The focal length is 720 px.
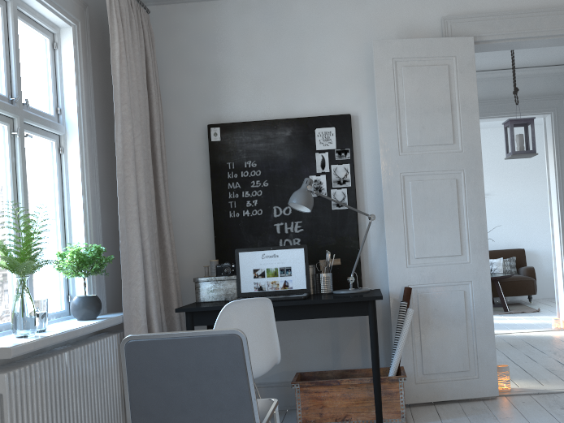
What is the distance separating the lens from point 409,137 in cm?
458

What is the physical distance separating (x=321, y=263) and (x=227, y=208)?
29.2 inches

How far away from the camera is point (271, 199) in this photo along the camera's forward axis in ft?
15.6

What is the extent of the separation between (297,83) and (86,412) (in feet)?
8.15

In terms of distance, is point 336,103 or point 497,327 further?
point 497,327

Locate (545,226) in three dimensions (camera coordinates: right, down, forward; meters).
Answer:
(4.25, 0.25, 11.36)

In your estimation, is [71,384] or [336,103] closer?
[71,384]

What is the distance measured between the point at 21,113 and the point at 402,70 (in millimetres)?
2312

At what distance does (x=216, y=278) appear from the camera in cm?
444

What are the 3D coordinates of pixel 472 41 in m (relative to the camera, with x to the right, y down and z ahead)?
(1.23, -1.10, 4.63)

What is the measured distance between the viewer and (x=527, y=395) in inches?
179

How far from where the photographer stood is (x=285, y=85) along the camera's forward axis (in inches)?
190

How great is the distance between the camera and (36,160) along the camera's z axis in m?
3.78

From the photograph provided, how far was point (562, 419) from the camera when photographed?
3893mm

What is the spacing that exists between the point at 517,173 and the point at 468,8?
7249mm

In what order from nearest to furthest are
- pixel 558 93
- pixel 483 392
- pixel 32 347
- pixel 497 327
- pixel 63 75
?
pixel 32 347 → pixel 63 75 → pixel 483 392 → pixel 558 93 → pixel 497 327

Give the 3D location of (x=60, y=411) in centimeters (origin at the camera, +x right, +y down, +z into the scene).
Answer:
(-97, 88, 322)

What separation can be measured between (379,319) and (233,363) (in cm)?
244

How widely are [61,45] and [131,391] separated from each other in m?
2.33

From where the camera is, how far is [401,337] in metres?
4.25

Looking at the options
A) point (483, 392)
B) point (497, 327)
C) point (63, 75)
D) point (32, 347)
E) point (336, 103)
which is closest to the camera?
point (32, 347)

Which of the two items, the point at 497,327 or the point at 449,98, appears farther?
the point at 497,327

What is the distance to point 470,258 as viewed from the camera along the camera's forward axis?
4547 mm
